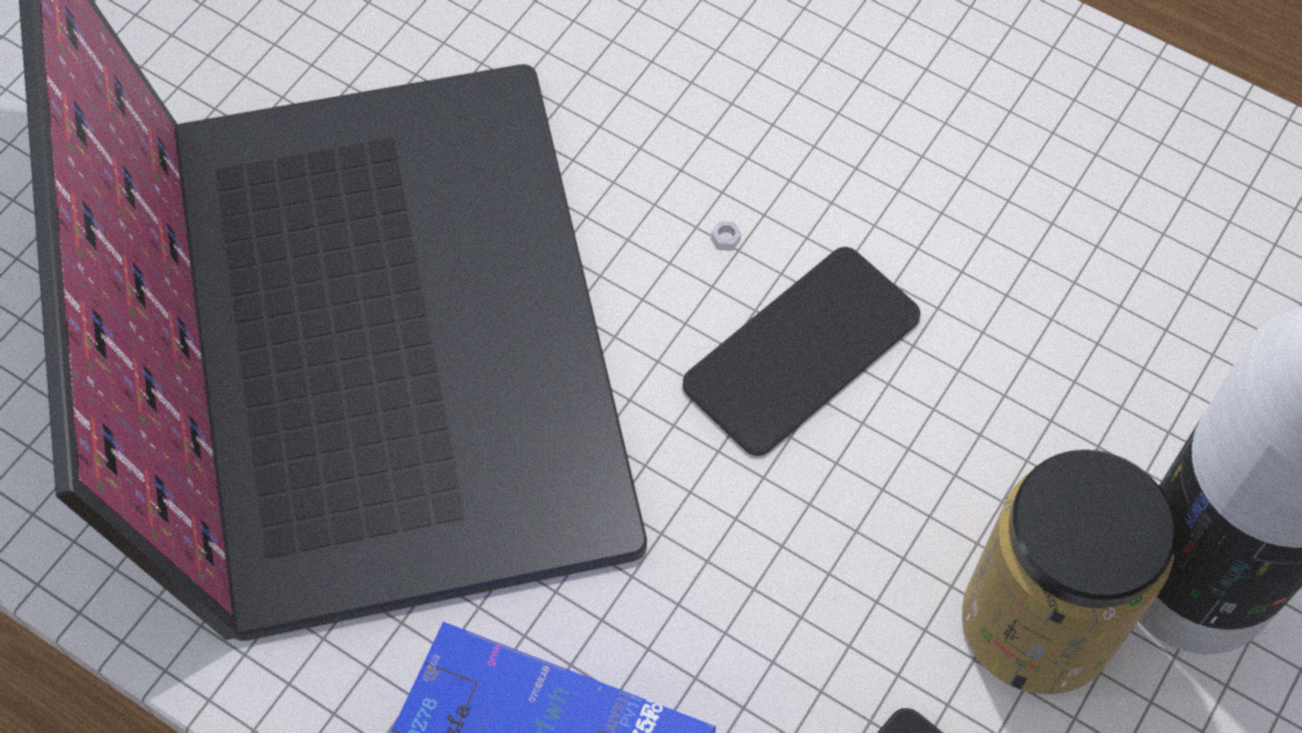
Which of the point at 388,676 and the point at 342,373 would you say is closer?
the point at 388,676

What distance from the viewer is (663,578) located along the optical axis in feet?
3.32

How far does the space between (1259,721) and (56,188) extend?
0.68 metres

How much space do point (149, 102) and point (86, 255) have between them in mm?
218

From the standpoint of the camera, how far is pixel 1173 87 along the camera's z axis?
3.838ft

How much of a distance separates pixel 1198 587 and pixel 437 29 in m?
0.60

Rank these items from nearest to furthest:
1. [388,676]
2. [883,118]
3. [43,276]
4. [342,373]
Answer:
[43,276], [388,676], [342,373], [883,118]

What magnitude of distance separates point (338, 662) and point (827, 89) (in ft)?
1.57

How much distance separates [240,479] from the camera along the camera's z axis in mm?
1025

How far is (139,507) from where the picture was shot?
2.872 ft

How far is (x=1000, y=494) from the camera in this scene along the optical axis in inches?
40.79

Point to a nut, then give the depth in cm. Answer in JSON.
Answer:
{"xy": [729, 229], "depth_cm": 111.3}

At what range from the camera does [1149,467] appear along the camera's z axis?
104.5 cm

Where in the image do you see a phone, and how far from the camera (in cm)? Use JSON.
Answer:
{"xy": [801, 351], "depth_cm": 106.9}

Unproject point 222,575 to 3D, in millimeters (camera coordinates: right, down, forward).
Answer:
(-232, 113, 980)

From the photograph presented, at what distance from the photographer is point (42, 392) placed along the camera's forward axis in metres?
1.06

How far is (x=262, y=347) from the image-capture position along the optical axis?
1064mm

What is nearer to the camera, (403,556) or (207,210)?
(403,556)

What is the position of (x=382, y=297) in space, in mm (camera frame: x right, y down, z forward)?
(-160, -41, 1081)
